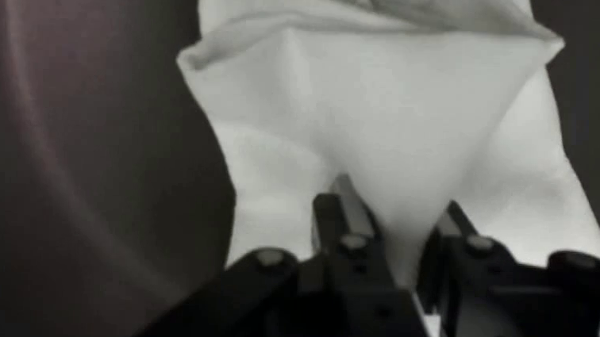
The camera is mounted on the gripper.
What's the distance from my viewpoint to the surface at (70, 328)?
184mm from the camera.
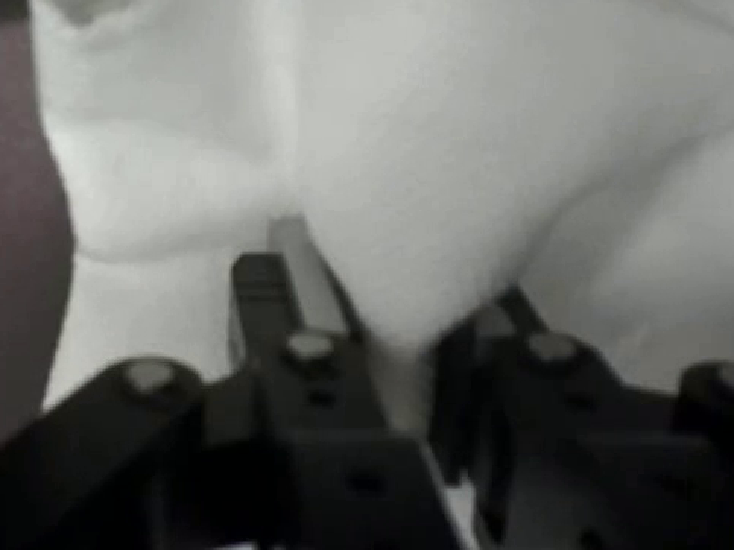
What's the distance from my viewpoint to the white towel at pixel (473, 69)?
149mm from the camera.
